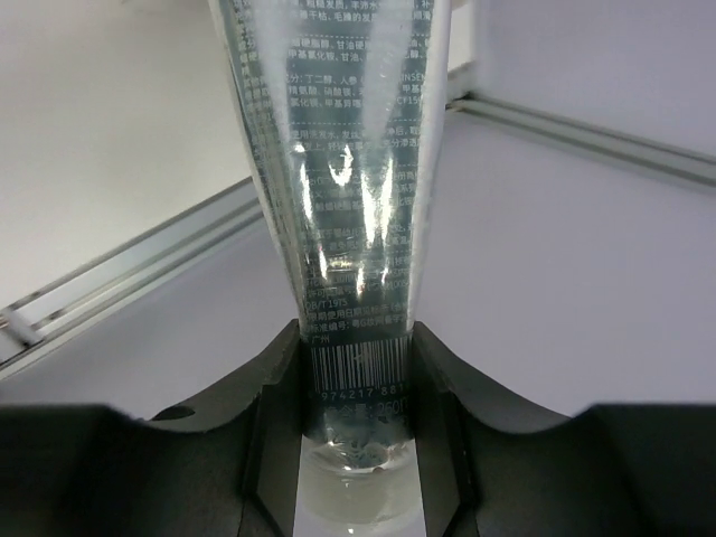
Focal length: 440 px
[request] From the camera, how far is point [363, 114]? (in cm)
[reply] 11
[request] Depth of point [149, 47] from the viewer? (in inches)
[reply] 14
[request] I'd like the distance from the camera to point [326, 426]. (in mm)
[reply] 118
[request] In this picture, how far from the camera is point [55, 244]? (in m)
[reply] 0.38
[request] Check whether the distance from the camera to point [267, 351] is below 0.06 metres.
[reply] no
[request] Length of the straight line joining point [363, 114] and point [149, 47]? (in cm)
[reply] 34
